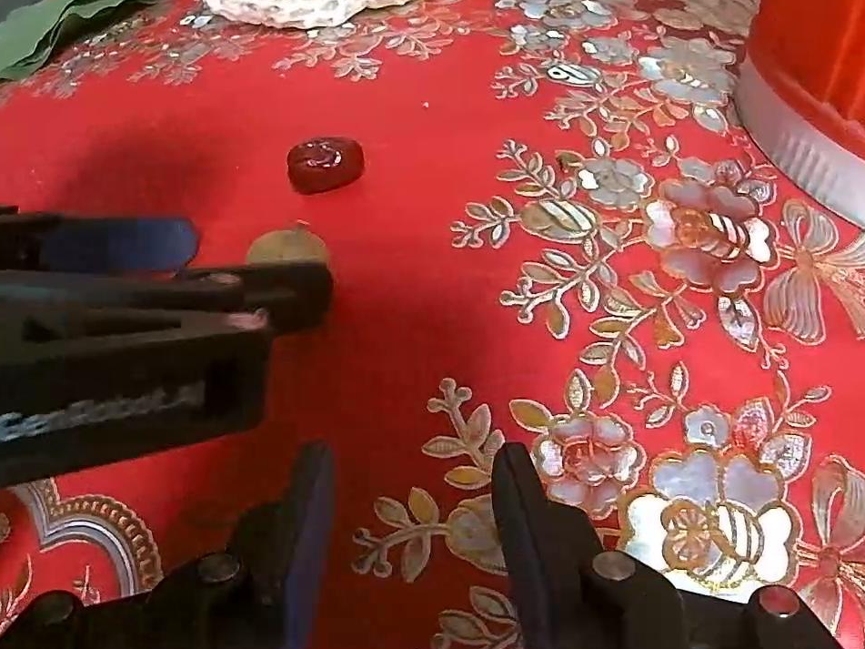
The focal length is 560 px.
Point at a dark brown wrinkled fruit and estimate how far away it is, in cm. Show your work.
Pixel: (331, 162)
Edge pixels: (287, 172), (363, 154)
Apparent size = sqrt((363 - 287)^2 + (172 - 154)^2) = 78 px
True size ≈ 2.8 cm
Depth = focal length * true size / apparent size = 560 * 2.8 / 78 = 20.1 cm
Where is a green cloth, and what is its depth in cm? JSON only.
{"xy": [33, 35], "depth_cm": 35.2}
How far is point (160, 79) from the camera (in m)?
0.28
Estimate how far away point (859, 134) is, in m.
0.14
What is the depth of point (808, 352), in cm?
13.9
